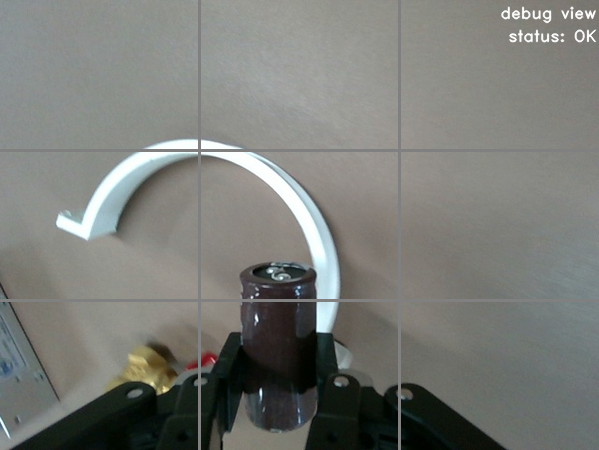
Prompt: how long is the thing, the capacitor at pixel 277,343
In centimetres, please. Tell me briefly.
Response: 6.6 cm.

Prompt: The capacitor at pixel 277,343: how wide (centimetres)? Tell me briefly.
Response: Looks like 2.9 cm.

